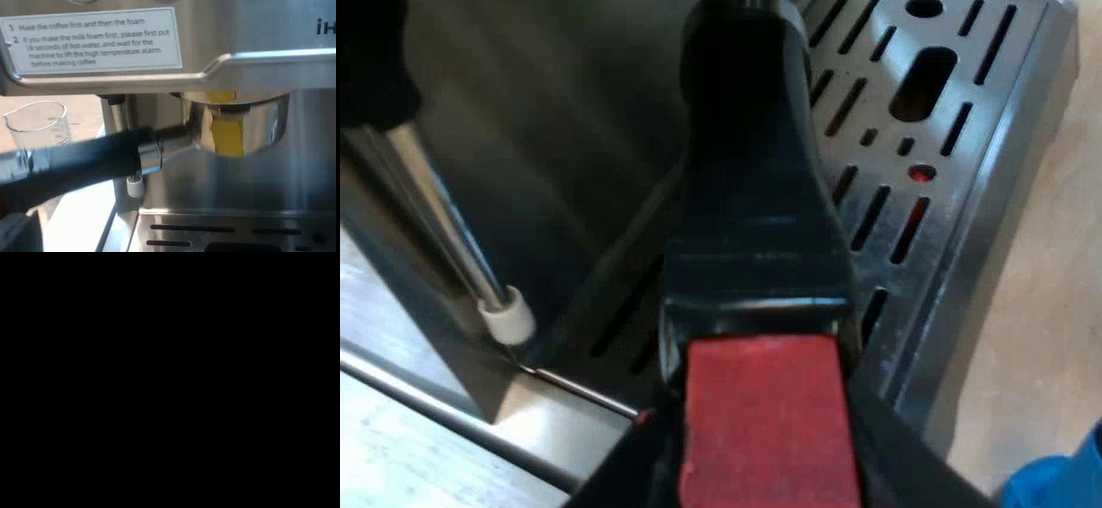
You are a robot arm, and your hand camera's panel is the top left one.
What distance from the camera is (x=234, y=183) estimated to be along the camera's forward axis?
1.145 feet

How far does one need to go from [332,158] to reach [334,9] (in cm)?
18.4

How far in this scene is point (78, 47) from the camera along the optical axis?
0.608 ft

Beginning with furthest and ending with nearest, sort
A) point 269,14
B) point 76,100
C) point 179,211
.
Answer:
1. point 76,100
2. point 179,211
3. point 269,14

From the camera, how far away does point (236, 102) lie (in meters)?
0.209

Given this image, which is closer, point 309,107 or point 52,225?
point 309,107

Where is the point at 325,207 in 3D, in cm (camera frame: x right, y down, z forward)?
(12.0, 6.3, 34.9)

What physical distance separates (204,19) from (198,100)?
1.91 inches

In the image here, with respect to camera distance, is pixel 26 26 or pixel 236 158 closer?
pixel 26 26

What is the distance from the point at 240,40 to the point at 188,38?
19mm

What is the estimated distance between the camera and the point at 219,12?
0.169 meters

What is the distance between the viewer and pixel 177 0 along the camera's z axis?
0.553ft

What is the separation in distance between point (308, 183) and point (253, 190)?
4.1cm

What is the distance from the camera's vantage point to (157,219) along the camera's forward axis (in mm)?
369

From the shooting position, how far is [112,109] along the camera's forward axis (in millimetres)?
323

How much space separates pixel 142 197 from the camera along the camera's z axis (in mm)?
371

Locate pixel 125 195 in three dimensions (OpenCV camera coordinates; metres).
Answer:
(-0.035, 0.058, 0.378)

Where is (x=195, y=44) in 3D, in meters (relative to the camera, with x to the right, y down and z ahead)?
(0.011, -0.032, 0.177)

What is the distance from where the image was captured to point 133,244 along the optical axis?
1.151 ft

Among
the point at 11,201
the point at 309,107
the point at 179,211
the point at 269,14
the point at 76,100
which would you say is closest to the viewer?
the point at 269,14

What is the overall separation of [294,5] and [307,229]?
22.3 cm
